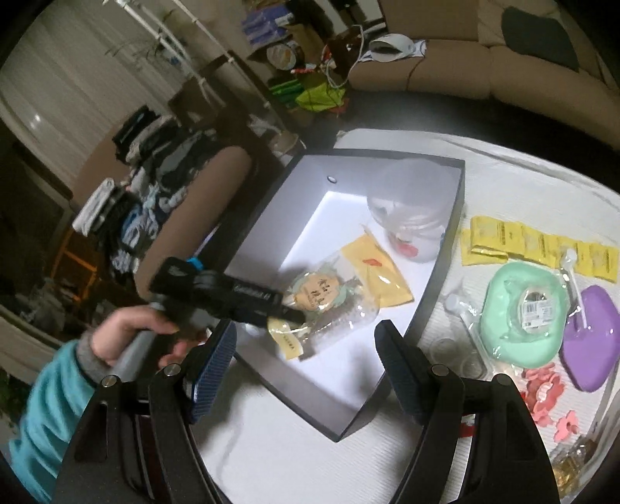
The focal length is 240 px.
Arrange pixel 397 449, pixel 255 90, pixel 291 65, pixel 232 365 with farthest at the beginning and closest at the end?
pixel 291 65 > pixel 255 90 > pixel 232 365 > pixel 397 449

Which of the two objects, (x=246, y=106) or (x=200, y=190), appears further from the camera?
(x=246, y=106)

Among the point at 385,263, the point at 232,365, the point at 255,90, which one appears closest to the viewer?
the point at 385,263

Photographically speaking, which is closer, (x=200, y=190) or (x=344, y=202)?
(x=344, y=202)

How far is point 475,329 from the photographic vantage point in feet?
0.669

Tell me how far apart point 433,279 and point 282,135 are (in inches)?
44.03

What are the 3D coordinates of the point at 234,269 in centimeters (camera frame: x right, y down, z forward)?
(-10.8, 1.9, 35.5)

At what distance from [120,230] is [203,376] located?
2.901ft

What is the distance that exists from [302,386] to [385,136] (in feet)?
1.590

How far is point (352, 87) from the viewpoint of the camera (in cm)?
84.9

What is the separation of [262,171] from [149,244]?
1.731ft

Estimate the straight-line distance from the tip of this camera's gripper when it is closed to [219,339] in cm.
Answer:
5.1

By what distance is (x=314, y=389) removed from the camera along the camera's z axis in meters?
0.287

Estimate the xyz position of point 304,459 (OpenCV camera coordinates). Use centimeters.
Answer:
(0.0, 27.2, 23.4)

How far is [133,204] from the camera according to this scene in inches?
28.78

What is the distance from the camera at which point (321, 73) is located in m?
0.931

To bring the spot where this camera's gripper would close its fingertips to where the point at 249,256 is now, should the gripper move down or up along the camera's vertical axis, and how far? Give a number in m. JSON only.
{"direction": "up", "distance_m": 0.038}

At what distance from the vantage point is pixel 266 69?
1294 millimetres

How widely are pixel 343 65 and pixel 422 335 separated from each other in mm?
1091

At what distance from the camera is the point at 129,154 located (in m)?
0.691

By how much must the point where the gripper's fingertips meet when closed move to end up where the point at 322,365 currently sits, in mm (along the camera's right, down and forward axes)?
(24, 112, 175)

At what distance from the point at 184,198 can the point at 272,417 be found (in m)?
0.766

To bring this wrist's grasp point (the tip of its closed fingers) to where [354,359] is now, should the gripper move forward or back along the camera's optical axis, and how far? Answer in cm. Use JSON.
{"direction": "forward", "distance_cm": 15.7}

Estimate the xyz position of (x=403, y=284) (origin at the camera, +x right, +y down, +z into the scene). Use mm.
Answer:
(132, 36, 295)

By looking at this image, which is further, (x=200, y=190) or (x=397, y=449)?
(x=200, y=190)

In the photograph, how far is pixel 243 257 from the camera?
1.191ft

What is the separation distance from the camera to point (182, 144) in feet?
2.523
